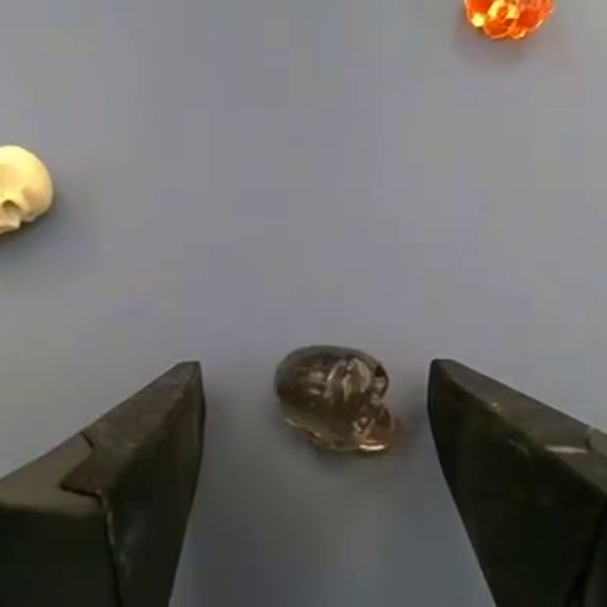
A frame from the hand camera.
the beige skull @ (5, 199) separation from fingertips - 0.076 m
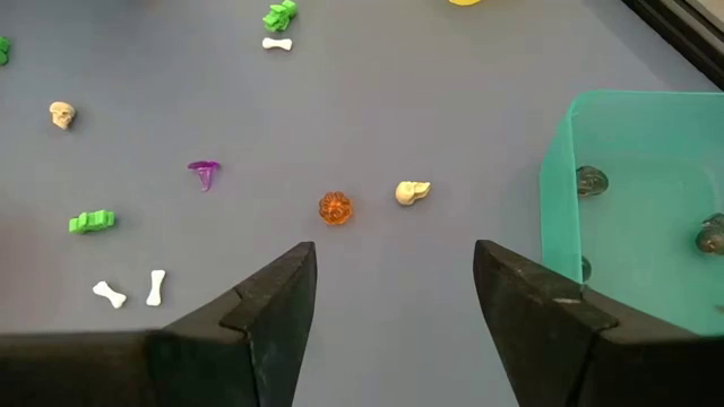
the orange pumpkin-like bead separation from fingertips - 0.153 m
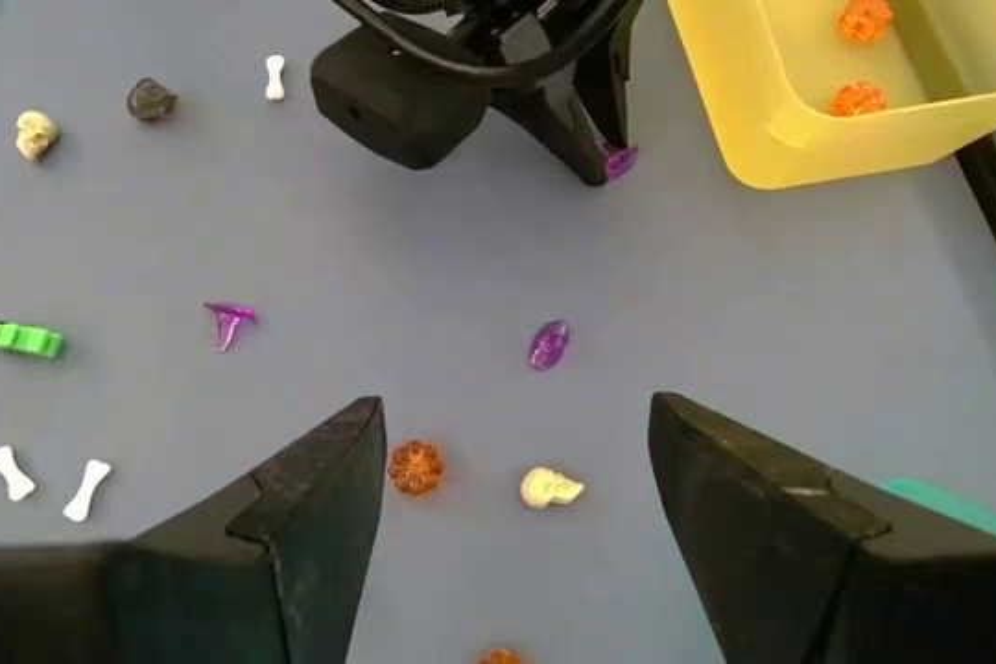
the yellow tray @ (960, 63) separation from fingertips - 0.316 m
